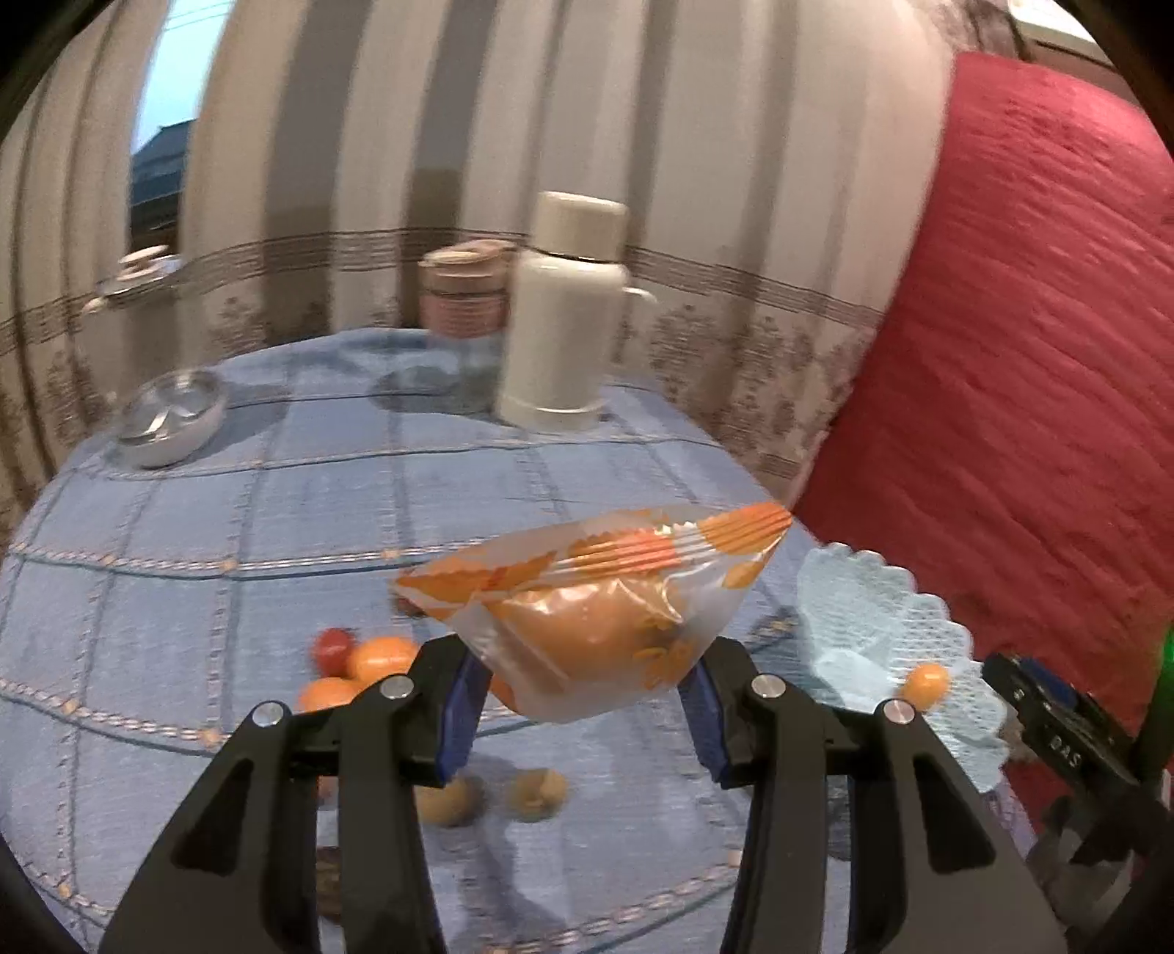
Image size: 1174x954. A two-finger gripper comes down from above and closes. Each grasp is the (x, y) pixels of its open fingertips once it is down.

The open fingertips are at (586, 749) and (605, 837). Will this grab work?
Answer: No

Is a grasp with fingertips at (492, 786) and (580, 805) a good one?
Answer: Yes

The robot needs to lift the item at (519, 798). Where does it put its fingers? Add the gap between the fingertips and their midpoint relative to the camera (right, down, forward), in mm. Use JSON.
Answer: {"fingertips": [[490, 779], [582, 811]], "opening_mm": 47, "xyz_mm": [-22, 150, 178]}

